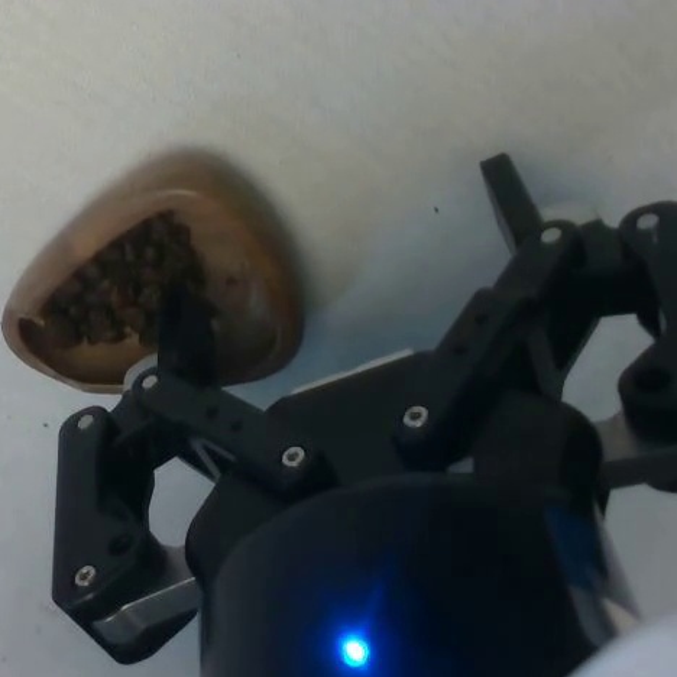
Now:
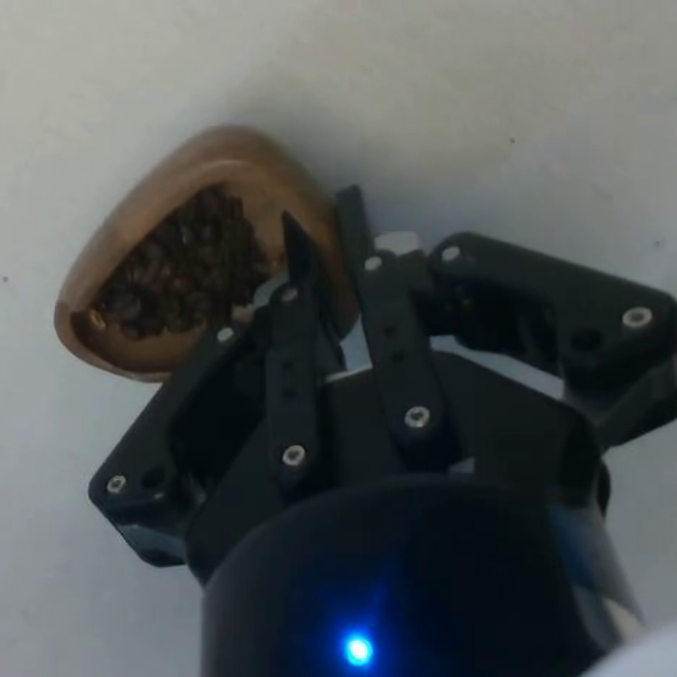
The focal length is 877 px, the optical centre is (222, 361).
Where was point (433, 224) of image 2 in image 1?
[357, 299]
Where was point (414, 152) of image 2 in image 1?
[330, 227]
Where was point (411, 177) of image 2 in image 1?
[330, 252]
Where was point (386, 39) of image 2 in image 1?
[289, 112]
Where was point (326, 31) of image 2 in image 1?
[222, 106]
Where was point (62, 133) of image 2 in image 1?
out of view
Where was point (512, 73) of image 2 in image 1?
[429, 141]
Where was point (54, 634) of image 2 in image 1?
out of view
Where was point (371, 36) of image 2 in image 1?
[272, 110]
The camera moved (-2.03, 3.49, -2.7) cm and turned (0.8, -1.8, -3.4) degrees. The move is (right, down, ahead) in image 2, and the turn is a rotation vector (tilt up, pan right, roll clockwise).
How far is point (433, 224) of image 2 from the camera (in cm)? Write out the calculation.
In image 1: (357, 299)
Lens distortion: small
With the camera's turn undone = (357, 299) rotated by (-0.8, 1.8, 3.4) degrees = (388, 320)
Disparity in y = 320 - 224 = 96 px
Pixels from centre = 320 - 361 = -41 px
Depth = (focal length · move down - pixels from centre · move ahead) / disparity = (877 · 3.49 - (-41) · (-2.7)) / 96 = (3060.73 - 110.7) / 96 = 2950.03 / 96 = 30.7 cm
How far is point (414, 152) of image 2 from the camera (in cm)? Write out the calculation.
In image 1: (330, 227)
Lens distortion: small
With the camera's turn undone = (330, 227) rotated by (-0.8, 1.8, 3.4) degrees = (365, 246)
Disparity in y = 246 - 152 = 94 px
Pixels from centre = 246 - 361 = -115 px
Depth = (focal length · move down - pixels from centre · move ahead) / disparity = (877 · 3.49 - (-115) · (-2.7)) / 94 = (3060.73 - 310.5) / 94 = 2750.23 / 94 = 29.3 cm
